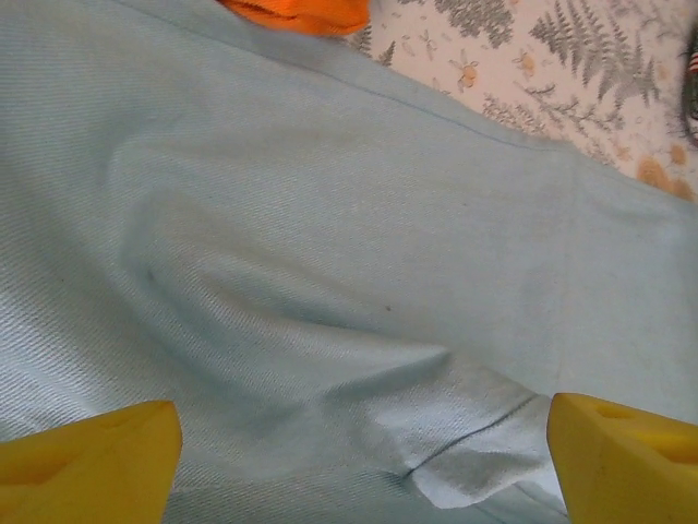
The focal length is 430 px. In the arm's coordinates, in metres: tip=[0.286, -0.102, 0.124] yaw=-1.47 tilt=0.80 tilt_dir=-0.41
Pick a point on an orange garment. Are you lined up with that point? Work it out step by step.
Orange garment: pixel (311, 16)
Spot straight below the gripper: (252, 390)
Offset right in the image ≈ 0.007 m
Offset up in the image ≈ 0.152 m
Image right, in the arm's axes = (cos(yaw), sin(yaw)) = (cos(-1.47), sin(-1.47)) = (0.101, -0.995)
Image up, in the arm's axes = (-sin(yaw), cos(yaw)) = (0.995, 0.101)
Move = offset right × image right + offset up × image up = 0.007 × (0.101, -0.995) + 0.152 × (0.995, 0.101) = (0.152, 0.008) m
Target = tip + move = (0.286, -0.102) + (0.152, 0.008) = (0.438, -0.094) m
Length of the move = √(0.152² + 0.008²) = 0.152 m
Lined up (within 0.02 m)? 0.152 ≥ 0.02, so no
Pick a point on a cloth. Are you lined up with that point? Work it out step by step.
Cloth: pixel (260, 231)
Spot straight below the gripper: (252, 390)
Offset right in the image ≈ 0.001 m
Offset up in the image ≈ 0.073 m
Image right, in the arm's axes = (cos(yaw), sin(yaw)) = (cos(-1.47), sin(-1.47)) = (0.101, -0.995)
Image up, in the arm's axes = (-sin(yaw), cos(yaw)) = (0.995, 0.101)
Move = offset right × image right + offset up × image up = 0.001 × (0.101, -0.995) + 0.073 × (0.995, 0.101) = (0.073, 0.006) m
Target = tip + move = (0.286, -0.102) + (0.073, 0.006) = (0.359, -0.096) m
Length of the move = √(0.073² + 0.006²) = 0.073 m
Lined up (within 0.02 m)? 0.073 ≥ 0.02, so no
